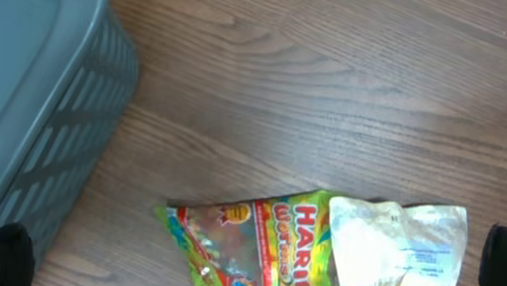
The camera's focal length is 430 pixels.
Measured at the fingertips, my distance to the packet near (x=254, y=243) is 0.309 meters.
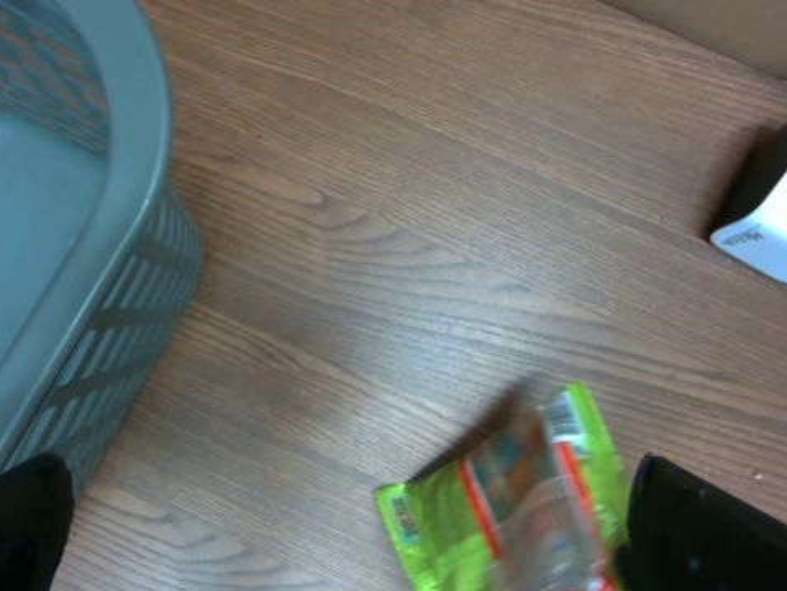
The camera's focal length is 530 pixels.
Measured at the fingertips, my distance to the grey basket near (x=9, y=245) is 0.442 meters.
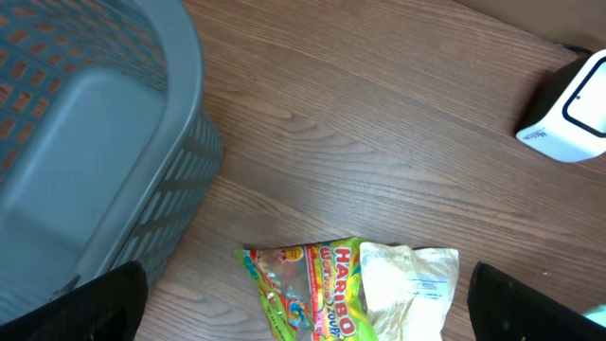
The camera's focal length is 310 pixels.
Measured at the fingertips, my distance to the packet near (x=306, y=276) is 0.309 meters.
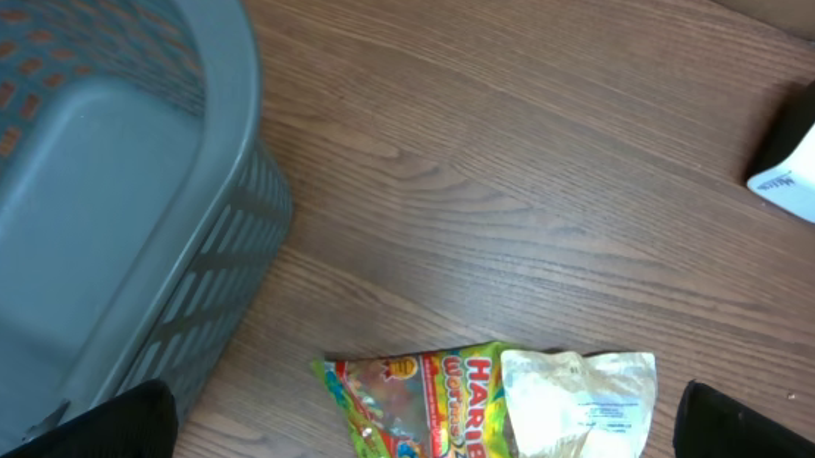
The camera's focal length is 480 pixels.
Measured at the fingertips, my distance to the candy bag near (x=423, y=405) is 0.310 meters.
